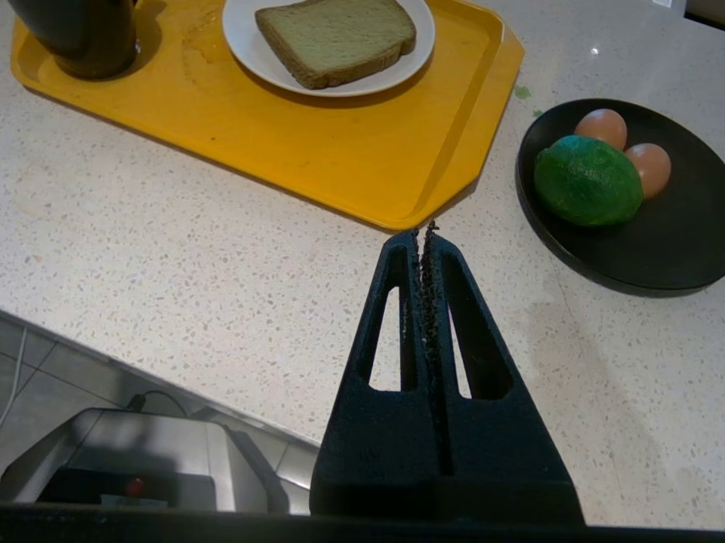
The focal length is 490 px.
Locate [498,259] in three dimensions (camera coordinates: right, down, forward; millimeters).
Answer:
(108, -10, 382)

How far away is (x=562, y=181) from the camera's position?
364 millimetres

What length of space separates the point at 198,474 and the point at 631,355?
0.783m

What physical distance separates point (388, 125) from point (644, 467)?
332 mm

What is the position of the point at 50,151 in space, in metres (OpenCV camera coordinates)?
(-0.253, -0.097, 0.392)

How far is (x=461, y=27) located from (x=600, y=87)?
6.17 inches

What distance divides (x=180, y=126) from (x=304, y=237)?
0.151m

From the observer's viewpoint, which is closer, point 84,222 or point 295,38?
point 84,222

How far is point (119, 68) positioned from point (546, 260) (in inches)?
15.83

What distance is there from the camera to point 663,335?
36.4 cm

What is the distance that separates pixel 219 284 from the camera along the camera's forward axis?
0.353 m

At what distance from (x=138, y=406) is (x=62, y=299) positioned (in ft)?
2.801

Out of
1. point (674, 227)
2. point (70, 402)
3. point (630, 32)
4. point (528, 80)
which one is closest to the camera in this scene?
point (674, 227)

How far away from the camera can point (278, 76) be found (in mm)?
431

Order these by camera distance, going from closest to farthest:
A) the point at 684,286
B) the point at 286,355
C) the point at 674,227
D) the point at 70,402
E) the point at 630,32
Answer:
the point at 286,355 → the point at 684,286 → the point at 674,227 → the point at 630,32 → the point at 70,402

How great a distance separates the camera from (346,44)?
0.444 meters

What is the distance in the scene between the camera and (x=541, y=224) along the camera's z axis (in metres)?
0.388

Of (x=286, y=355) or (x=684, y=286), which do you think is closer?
(x=286, y=355)

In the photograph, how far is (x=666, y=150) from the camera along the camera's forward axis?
1.445 feet

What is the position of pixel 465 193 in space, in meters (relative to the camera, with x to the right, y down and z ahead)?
(0.087, -0.066, 0.408)

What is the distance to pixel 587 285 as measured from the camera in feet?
1.240

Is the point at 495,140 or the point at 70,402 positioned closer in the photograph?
the point at 495,140

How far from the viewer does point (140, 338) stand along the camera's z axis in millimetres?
331
